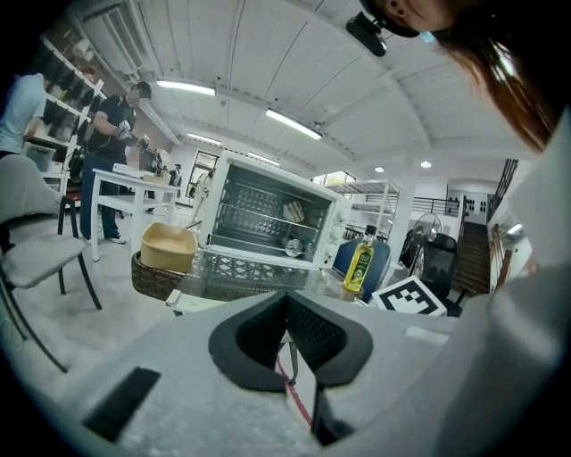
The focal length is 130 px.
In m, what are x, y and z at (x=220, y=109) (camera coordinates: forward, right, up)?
(2.527, -1.597, 2.837)

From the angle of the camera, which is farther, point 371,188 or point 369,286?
point 371,188

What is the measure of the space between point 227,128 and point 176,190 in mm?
3388

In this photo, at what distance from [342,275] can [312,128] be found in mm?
2777

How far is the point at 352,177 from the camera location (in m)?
4.442

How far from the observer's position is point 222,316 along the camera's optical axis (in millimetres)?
64

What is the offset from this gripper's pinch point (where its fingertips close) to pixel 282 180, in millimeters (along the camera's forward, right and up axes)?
(241, -17, 170)

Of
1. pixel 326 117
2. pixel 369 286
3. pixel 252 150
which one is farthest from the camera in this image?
pixel 252 150

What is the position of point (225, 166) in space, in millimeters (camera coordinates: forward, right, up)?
(295, -146, 140)

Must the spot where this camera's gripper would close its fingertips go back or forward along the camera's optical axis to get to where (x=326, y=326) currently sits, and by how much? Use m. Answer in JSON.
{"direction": "back", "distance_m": 0.048}

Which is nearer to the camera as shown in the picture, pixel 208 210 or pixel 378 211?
pixel 208 210

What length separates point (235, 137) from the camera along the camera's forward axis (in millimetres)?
3696

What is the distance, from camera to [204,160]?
425.7 centimetres

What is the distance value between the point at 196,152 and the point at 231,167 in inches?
214.72

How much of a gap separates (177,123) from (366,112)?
16.212 ft

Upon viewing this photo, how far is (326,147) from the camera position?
3.213m

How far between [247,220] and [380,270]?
0.710 m

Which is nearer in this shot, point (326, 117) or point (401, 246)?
point (401, 246)

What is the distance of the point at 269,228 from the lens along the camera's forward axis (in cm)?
61.3

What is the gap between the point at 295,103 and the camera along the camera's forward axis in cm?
208.1

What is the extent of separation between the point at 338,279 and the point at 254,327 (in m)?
0.431

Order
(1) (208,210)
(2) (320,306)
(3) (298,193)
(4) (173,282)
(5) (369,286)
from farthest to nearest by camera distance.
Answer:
(5) (369,286) → (3) (298,193) → (1) (208,210) → (4) (173,282) → (2) (320,306)

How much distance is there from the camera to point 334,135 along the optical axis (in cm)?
271.9

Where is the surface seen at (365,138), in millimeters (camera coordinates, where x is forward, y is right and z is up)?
(2439, 1769, 1899)

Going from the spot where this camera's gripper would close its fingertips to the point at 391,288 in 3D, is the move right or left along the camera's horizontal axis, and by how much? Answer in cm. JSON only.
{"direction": "right", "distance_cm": 12.5}

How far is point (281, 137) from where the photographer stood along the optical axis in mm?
3505

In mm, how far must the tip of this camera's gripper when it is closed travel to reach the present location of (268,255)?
283
